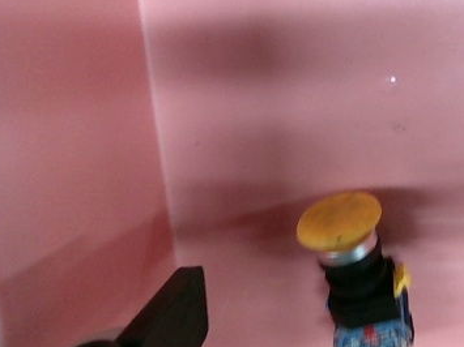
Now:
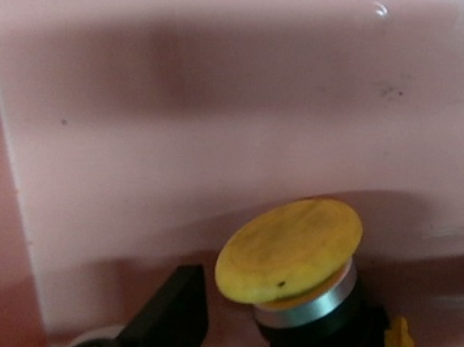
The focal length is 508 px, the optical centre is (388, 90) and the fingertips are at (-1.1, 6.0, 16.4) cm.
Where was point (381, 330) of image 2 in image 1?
[391, 272]
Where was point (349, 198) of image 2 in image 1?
[373, 191]
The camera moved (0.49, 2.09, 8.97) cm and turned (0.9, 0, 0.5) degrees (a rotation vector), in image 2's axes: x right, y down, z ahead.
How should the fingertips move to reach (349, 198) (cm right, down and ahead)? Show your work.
Match in image 1: (373, 191)
Lens distortion: small
Without the rotation = (373, 191) rotated by (-0.9, 0, -0.5) degrees = (374, 199)
Shift in x = 374 - 349 = 25 px
Pixels from centre = 374 - 388 = -14 px
Depth = (focal length × move right - pixels from centre × move ahead) / shift = (508 × 0.49 - (-14) × 8.97) / 25 = (248.92 - (-125.58)) / 25 = 374.5 / 25 = 15.0 cm
Right of the camera = (x - centre x) × depth / focal length = (349 - 388) × 15.0 / 508 = -1.2 cm
Down from the camera = (y - centre y) × depth / focal length = (198 - 90) × 15.0 / 508 = 3.2 cm
From the fingertips = (right, down, depth) - fingertips = (-1.2, 3.2, 15.0) - (-1.1, 6.0, 16.4) = (-0.1, -2.8, -1.4) cm
Would closing now pinch that exact spot? no
